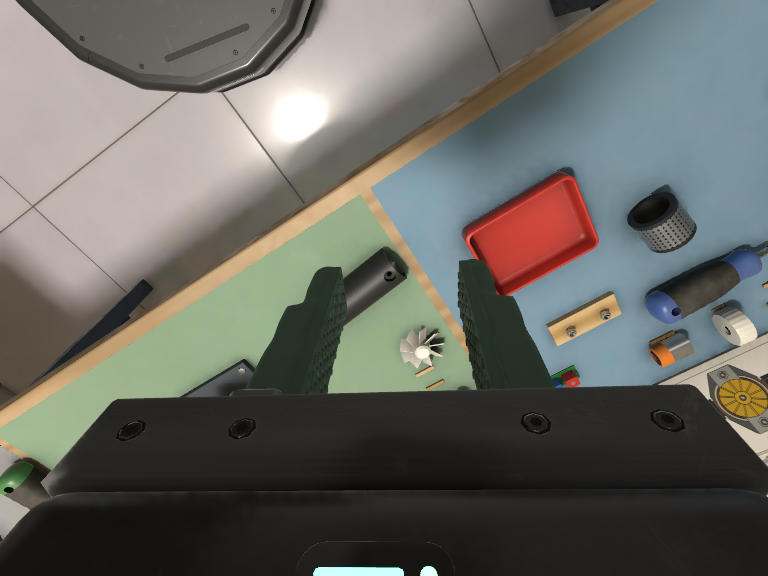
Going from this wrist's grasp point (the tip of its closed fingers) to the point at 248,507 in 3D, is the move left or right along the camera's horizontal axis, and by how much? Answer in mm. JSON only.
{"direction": "left", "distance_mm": 26}

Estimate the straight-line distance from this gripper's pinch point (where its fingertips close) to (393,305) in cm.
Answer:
23.4

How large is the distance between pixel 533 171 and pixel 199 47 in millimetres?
687

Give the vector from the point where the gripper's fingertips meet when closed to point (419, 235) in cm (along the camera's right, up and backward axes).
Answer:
(2.5, 4.6, -20.2)

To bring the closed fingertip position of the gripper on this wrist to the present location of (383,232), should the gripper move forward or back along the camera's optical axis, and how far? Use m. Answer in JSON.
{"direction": "forward", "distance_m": 0.198}

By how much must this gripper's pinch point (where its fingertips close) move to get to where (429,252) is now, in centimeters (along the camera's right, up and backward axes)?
(3.5, 3.1, -21.0)

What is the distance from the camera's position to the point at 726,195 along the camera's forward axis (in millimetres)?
368

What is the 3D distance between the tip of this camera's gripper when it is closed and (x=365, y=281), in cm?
19.8

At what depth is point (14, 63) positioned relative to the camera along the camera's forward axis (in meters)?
0.936

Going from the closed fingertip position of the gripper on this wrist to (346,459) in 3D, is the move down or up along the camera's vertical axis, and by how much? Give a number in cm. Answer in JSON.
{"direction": "down", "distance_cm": 2.8}

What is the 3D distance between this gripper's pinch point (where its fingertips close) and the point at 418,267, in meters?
0.219

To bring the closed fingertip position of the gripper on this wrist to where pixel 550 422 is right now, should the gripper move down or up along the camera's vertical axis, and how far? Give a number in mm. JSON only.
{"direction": "down", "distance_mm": 23}

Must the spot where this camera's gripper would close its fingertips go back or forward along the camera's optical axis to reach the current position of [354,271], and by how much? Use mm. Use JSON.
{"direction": "forward", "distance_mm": 207}

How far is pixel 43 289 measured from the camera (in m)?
1.194

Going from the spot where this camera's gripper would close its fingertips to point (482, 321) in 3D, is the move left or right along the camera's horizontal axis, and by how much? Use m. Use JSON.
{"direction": "right", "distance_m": 0.022}

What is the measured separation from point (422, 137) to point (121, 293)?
1213 millimetres

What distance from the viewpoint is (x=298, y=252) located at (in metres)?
0.365

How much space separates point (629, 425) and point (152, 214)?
126.6 cm

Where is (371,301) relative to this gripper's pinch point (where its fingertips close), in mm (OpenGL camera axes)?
(-18, -13, -206)

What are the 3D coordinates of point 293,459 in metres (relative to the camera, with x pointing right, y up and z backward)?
(-0.014, -0.027, -0.065)
